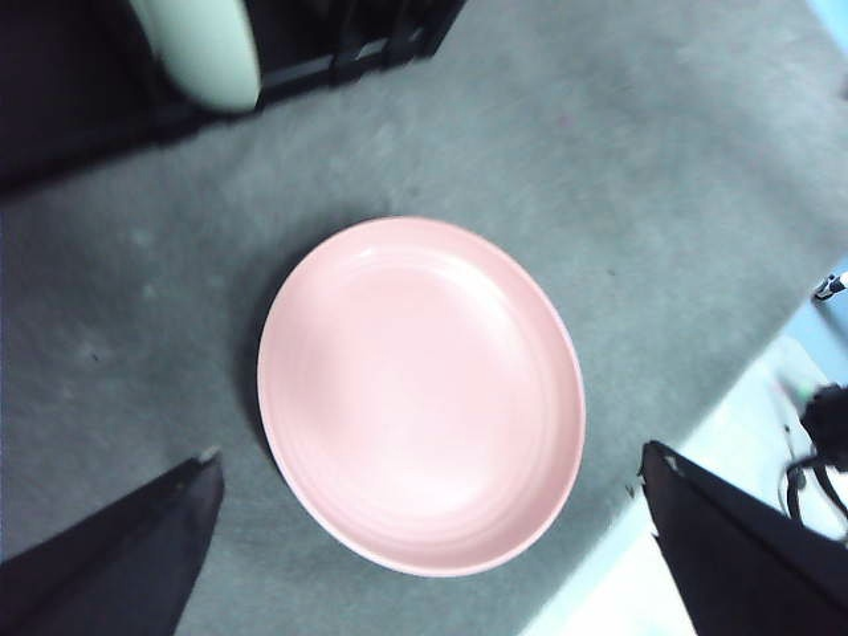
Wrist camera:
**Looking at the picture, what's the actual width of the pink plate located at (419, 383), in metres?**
My estimate is 0.200 m.

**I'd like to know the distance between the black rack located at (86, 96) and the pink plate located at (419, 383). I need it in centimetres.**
Roughly 24.9 cm in a straight line.

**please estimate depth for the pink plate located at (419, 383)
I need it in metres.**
Roughly 0.362 m.

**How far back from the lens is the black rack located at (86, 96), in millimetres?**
Maybe 338 mm.

